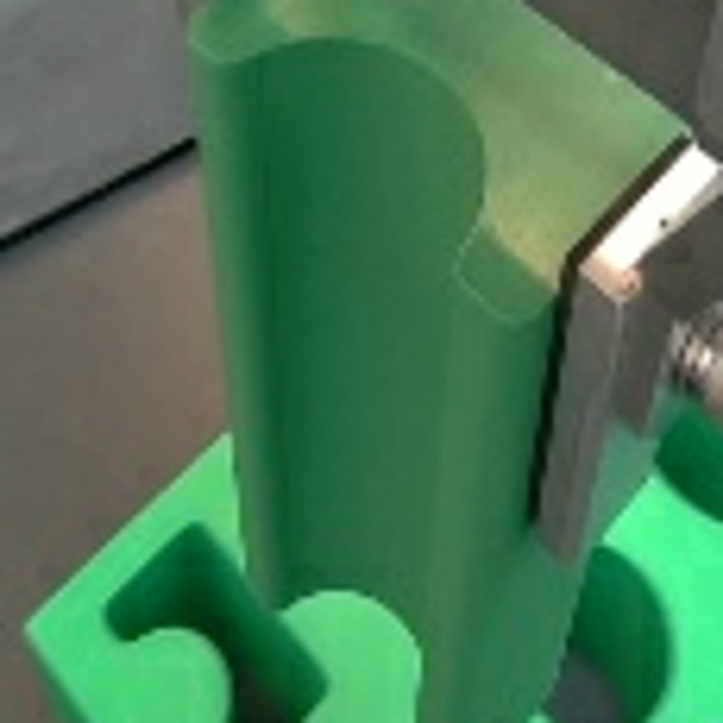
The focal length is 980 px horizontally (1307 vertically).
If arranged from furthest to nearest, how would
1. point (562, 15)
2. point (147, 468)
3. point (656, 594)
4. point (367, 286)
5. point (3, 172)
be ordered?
1. point (562, 15)
2. point (3, 172)
3. point (147, 468)
4. point (656, 594)
5. point (367, 286)

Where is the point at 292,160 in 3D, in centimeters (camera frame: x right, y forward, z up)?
(-1.0, 14.2, 2.1)

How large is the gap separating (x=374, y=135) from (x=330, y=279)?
0.021 m

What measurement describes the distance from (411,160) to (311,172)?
1.6cm

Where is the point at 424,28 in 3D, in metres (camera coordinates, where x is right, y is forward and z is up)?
(0.008, 0.133, 0.032)

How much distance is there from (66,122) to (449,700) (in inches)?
13.38

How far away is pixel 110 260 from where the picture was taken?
16.81 inches

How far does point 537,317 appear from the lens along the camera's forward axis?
106 mm

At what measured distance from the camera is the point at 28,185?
0.426 metres

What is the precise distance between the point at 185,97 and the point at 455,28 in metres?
0.345

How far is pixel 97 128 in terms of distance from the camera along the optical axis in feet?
1.446

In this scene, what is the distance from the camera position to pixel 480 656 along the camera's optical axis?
14.1cm

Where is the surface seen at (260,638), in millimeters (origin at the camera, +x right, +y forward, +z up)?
(-32, 309, -67)

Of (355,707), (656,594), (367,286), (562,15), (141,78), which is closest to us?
(367,286)

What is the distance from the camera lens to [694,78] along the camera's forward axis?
456 millimetres

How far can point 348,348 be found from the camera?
15.8 cm

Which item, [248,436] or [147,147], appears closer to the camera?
[248,436]

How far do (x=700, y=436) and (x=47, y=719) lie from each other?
0.241 m

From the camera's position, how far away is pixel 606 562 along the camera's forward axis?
312mm

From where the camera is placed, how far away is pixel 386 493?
6.68 inches

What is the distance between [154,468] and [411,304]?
24.5 cm

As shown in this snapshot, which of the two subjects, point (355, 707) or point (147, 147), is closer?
point (355, 707)

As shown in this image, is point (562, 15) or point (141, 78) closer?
point (141, 78)
